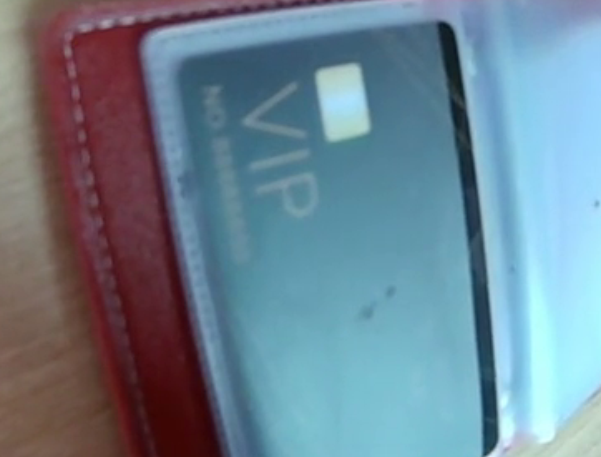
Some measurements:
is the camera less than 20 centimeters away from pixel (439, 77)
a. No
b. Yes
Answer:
b.
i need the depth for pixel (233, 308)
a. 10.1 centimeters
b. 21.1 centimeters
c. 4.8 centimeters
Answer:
a.
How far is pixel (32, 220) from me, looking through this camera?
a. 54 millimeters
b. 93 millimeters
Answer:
b.
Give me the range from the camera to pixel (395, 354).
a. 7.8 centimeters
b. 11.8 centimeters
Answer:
b.
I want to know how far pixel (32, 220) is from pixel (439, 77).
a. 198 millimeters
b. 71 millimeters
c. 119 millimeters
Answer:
b.
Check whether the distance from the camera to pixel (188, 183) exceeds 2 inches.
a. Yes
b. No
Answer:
a.
